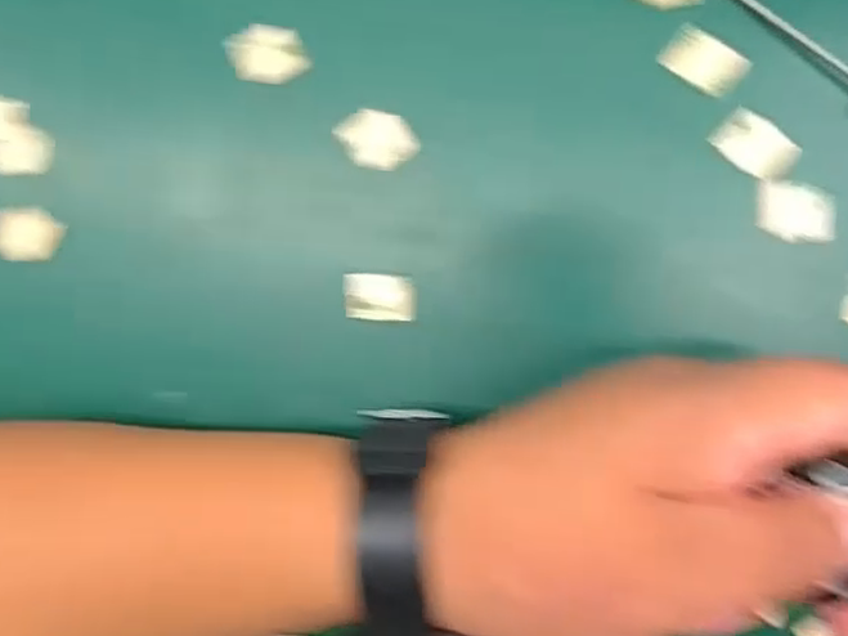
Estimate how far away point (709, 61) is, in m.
0.265
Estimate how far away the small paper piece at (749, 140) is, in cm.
26.6
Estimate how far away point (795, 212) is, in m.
0.265
